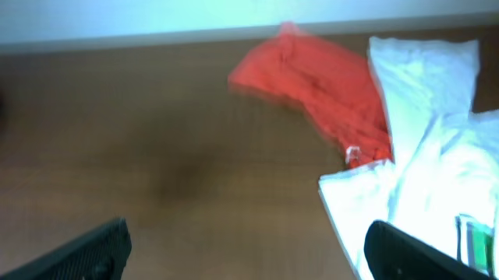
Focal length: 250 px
what sideways move puts the gripper in line with the green tag at x=468, y=236, in millimetres? Tell me briefly.

285 millimeters right.

what sideways move puts the gripper in line with the white shirts at x=429, y=132, in millimetres? Tell me briefly.

297 millimeters right.

Along the hand's up/down axis, how far is the green tag at x=468, y=236 from the gripper's pointing line, in millimetres? Answer in a sentence.

Shift 179 millimeters down to line up.

In gripper-forward terms, how far away is the green tag at x=468, y=236 from the tips, in millimetres? Tell me briefly.

Close to 173 millimeters.

How far in front of the tool tip does the white shirts at x=429, y=132 sit along the gripper's axis, ignoring sideways offset, in millimetres? Answer in a sentence.

It's 311 millimeters.

